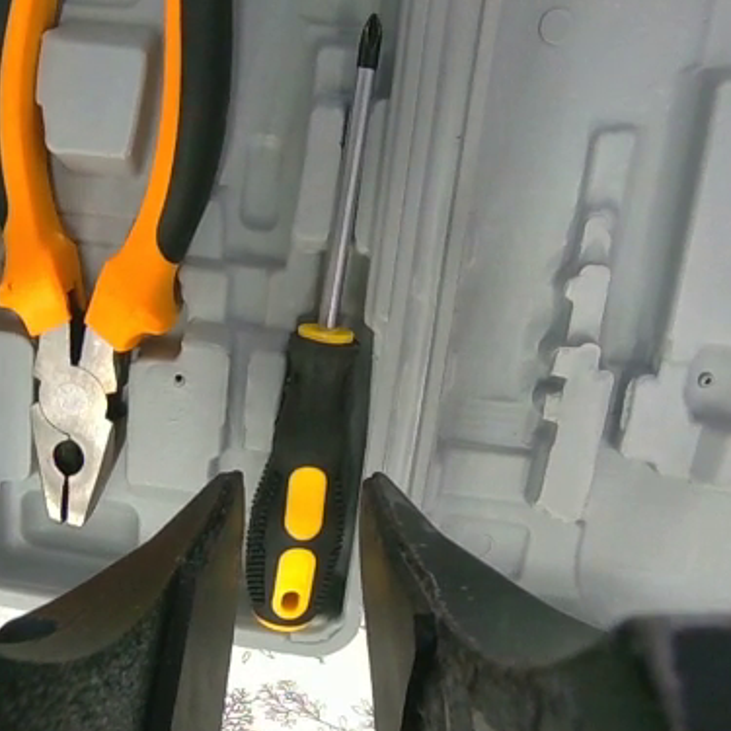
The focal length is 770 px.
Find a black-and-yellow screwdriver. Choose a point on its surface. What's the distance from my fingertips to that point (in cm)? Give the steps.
Where the fingertips would meet: pixel (299, 490), depth ~ 14.9 cm
Black-and-yellow screwdriver: pixel (299, 521), depth ~ 19.9 cm
Ahead = object depth - fingertip depth = 19.9 - 14.9 = 5.0 cm
Right of the fingertips ~ 0.0 cm
Down from the fingertips ~ 1.4 cm
Straight-line distance = sqrt(ahead**2 + right**2 + down**2) = sqrt(5.0**2 + 0.0**2 + 1.4**2) = 5.2 cm
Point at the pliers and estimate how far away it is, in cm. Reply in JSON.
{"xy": [86, 336], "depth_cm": 20.3}
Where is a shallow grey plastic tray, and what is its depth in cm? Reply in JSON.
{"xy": [640, 229], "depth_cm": 19.7}
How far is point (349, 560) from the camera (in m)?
0.213
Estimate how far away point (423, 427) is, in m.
0.212
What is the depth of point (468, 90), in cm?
18.3
